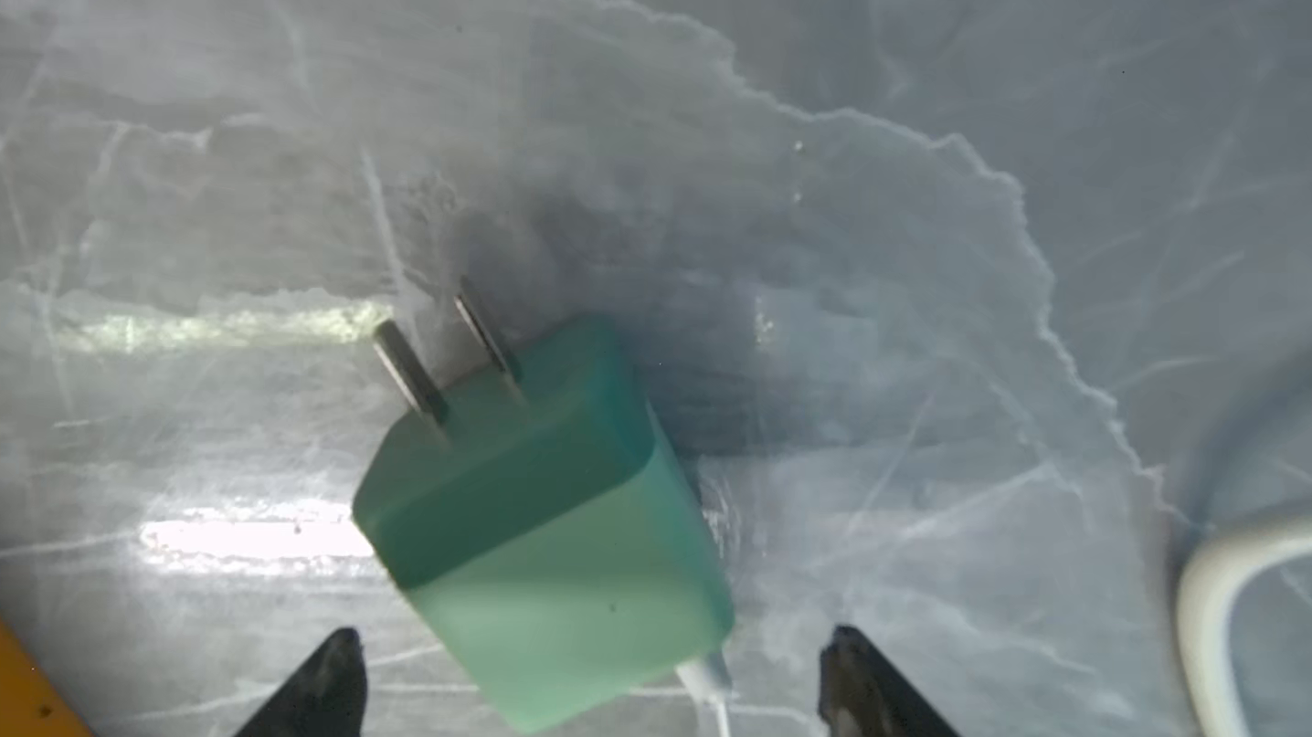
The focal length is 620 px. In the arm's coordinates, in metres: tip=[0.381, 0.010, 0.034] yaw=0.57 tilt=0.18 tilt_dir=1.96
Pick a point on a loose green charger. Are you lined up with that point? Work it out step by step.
Loose green charger: at (544, 528)
Where the gripper would land: (598, 662)
Offset right in the image ≈ -0.009 m
Offset up in the image ≈ 0.026 m
Image right, in the arm's axes = (cos(yaw), sin(yaw)) = (cos(0.57), sin(0.57)) = (0.842, 0.540)
Image up, in the arm's axes = (-sin(yaw), cos(yaw)) = (-0.540, 0.842)
Move = offset right × image right + offset up × image up = -0.009 × (0.842, 0.540) + 0.026 × (-0.540, 0.842) = (-0.022, 0.017) m
Goal = tip + move = (0.381, 0.010) + (-0.022, 0.017) = (0.359, 0.027) m
Distance to move = √((-0.022)² + 0.017²) = 0.028 m
Lined up (within 0.02 m)? 0.028 ≥ 0.02, so no
